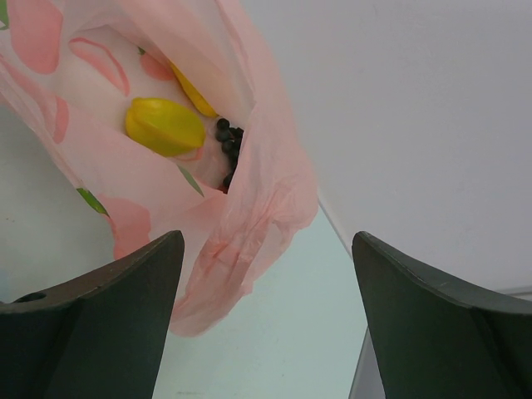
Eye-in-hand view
> Would rotating the camera to the right push the glossy yellow fruit @ (160,124) further from the centre of view?
Yes
> Would a rule saying the gripper must be to the right of the glossy yellow fruit @ (160,124), in the camera's view, be satisfied?
Yes
> Is it true that the part of the pink bag @ (75,70) is anywhere but the left half of the image?
No
> If someone blew on the pink bag @ (75,70) from the side facing the middle of the photo, which way would it drift in the image, right or left?
Left
